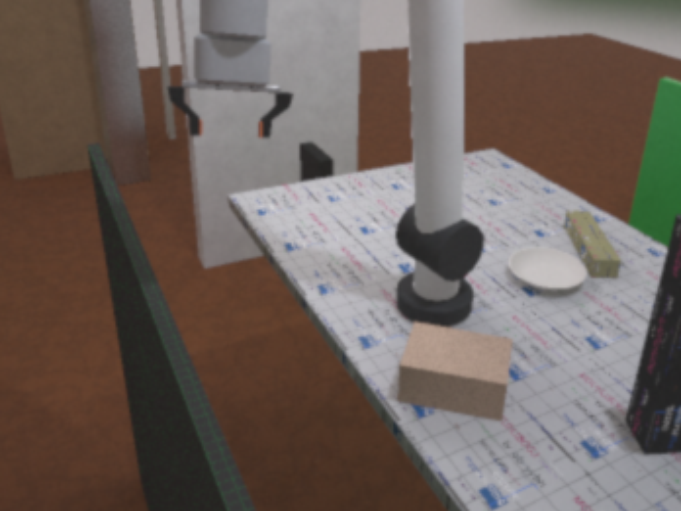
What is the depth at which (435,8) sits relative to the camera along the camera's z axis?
2.516 ft

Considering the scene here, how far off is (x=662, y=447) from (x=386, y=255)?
21.83 inches

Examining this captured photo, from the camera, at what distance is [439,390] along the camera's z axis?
0.84 meters

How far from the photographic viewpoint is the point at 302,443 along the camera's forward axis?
1.76 meters

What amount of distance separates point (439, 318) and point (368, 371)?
141mm

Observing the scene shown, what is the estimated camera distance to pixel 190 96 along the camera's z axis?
215.0 centimetres

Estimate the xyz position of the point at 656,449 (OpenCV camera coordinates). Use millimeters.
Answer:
(377, 231, 784)

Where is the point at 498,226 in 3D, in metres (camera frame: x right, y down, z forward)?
(0.311, -0.057, 1.287)

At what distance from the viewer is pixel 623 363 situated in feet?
3.06

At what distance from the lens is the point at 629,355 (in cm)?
94.6

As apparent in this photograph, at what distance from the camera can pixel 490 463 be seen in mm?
785

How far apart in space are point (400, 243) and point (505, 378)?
27.7 cm

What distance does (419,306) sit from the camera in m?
0.99
